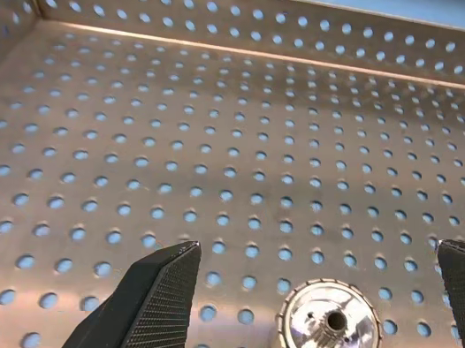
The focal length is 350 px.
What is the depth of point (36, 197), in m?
0.205
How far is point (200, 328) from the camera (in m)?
0.178
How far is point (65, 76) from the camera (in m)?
0.266
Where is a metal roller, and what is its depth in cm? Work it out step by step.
Pixel: (328, 333)
Opposite edges: (277, 329), (378, 347)
Apparent span = √((378 - 277)² + (347 - 329)²) = 103 px
True span ≈ 4.3 cm
Distance from the camera = focal length × true span / apparent span = 350 × 4.3 / 103 = 14.6 cm
